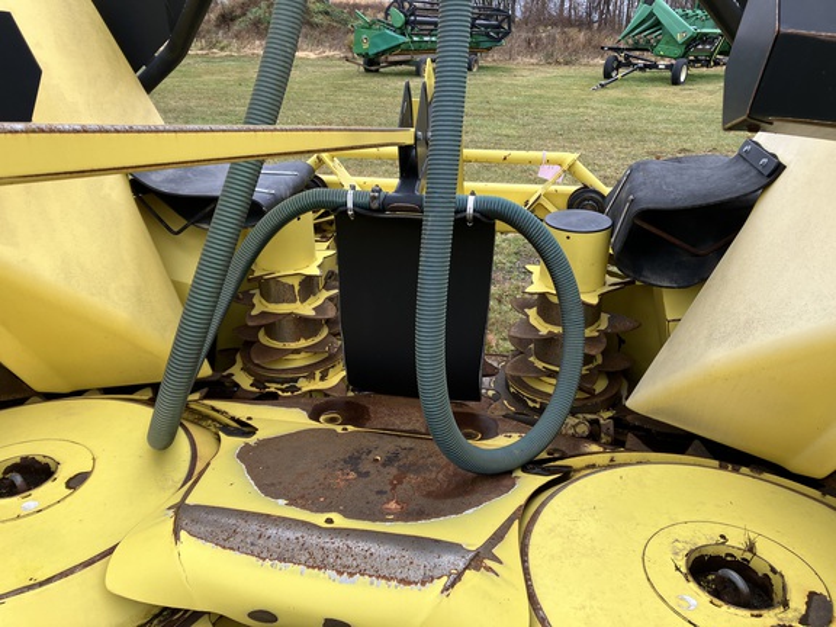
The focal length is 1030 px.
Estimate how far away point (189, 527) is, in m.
1.938
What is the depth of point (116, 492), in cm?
212.9
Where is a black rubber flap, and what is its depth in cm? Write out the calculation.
Position in the image: (395, 302)
Edge pixels: (385, 215), (450, 396)
Size in pixels = sqrt((450 - 385)**2 + (396 - 215)**2) = 192 px
Physical size ~ 45.0 cm
Depth = focal length * physical size / size in pixels = 1030 * 45.0 / 192 = 241.4 cm
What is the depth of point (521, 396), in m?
2.720
